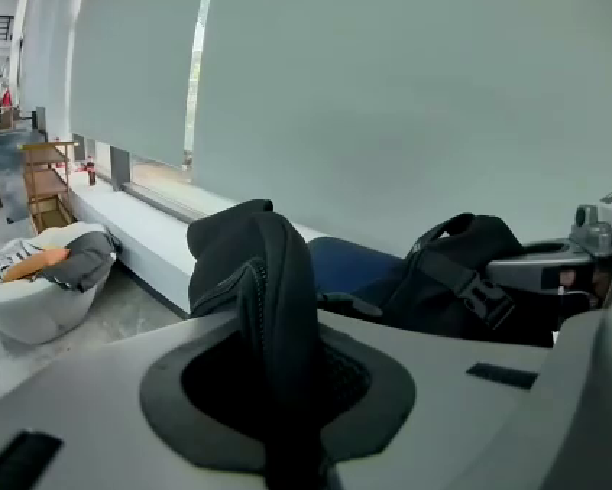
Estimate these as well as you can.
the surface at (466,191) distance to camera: 0.59 m
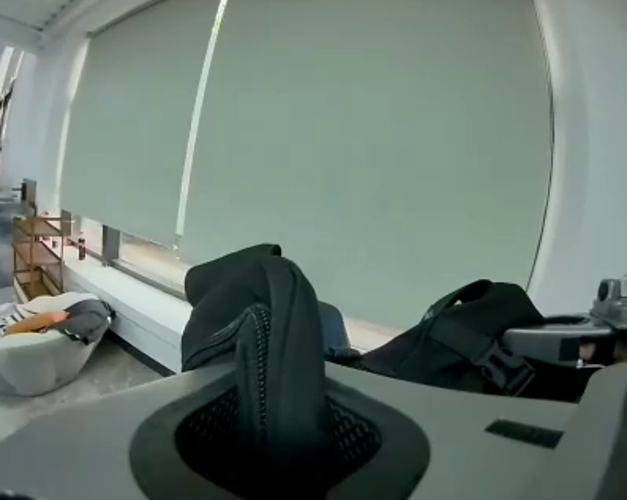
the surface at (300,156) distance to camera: 1.03 m
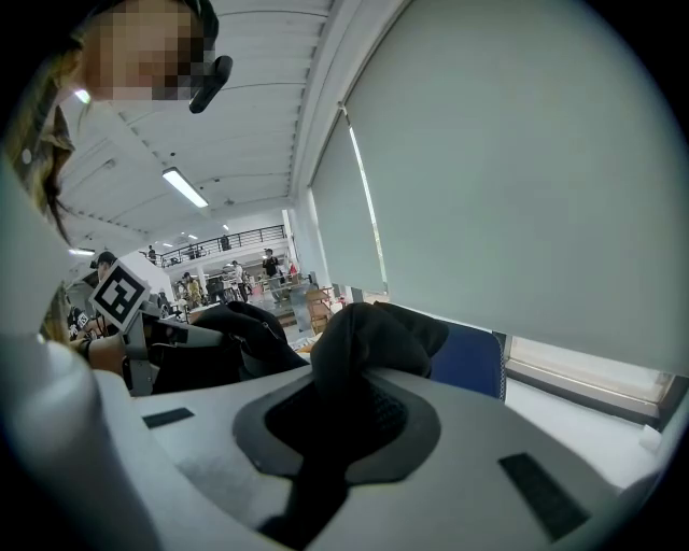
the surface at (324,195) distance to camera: 2.18 m
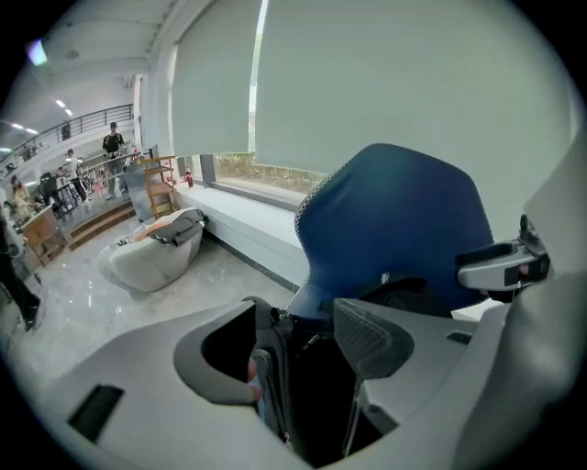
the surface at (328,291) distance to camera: 0.37 m
